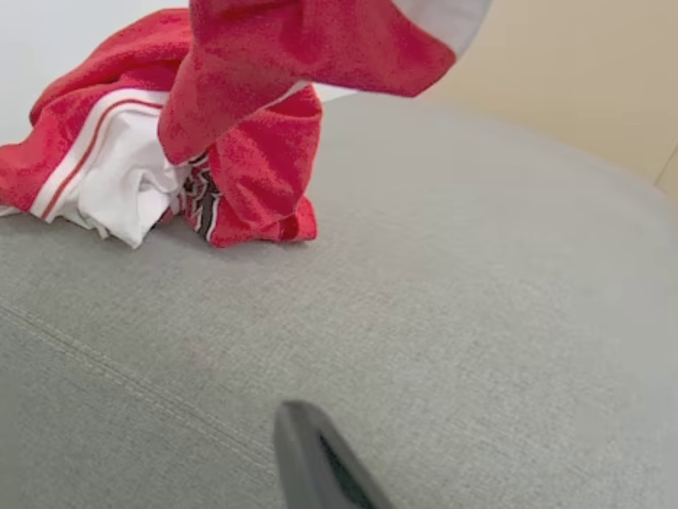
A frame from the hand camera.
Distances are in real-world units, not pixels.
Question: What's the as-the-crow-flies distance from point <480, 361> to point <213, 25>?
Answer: 26.2cm

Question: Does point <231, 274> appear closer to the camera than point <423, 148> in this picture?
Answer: yes

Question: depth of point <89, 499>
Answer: Around 35.3cm.

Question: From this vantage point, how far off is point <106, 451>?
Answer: Approximately 35.2cm.

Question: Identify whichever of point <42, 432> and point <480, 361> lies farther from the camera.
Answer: I'd go with point <480, 361>.

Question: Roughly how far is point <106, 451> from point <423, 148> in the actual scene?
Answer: Roughly 54.1cm.

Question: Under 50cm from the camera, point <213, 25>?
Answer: yes

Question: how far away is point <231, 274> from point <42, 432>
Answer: 15.3cm or so.

